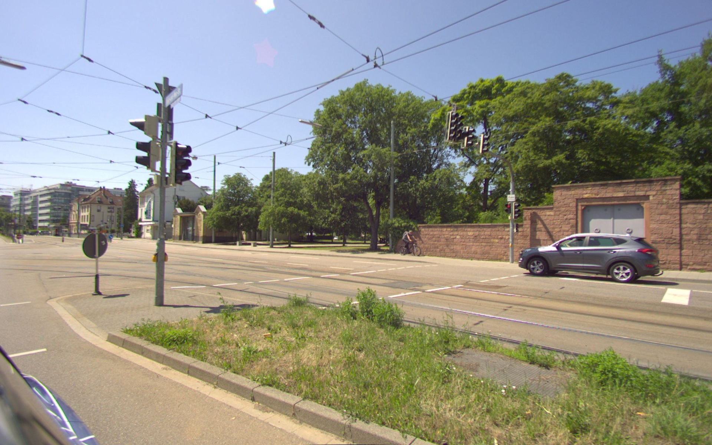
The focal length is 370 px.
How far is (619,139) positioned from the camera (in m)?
20.6

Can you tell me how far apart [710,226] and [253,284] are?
698 inches

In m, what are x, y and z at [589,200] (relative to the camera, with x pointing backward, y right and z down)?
(-17.72, 11.44, -0.99)

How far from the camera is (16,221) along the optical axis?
5714 cm

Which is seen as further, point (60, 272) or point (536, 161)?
point (536, 161)

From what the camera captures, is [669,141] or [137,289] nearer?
[137,289]

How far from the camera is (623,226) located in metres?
16.9

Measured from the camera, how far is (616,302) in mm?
8833

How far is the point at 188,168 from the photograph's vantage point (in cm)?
743

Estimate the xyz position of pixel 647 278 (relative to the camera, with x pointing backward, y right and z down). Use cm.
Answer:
(-1184, 951, 178)

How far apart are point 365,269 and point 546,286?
7785 mm

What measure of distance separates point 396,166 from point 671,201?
1503 cm

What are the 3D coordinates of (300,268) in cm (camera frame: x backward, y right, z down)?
(-1847, -251, 228)

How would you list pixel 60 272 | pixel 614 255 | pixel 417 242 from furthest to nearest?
1. pixel 417 242
2. pixel 60 272
3. pixel 614 255

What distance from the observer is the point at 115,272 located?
15.6 meters

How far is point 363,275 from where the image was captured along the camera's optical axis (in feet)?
50.1

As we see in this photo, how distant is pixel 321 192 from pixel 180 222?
127ft

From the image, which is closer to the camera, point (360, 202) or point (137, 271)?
point (137, 271)

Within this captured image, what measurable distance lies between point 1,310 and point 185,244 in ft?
172

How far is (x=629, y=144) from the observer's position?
72.5 ft

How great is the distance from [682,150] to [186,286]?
32.3 meters

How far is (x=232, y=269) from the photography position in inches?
686

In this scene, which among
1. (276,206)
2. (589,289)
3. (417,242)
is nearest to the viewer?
(589,289)
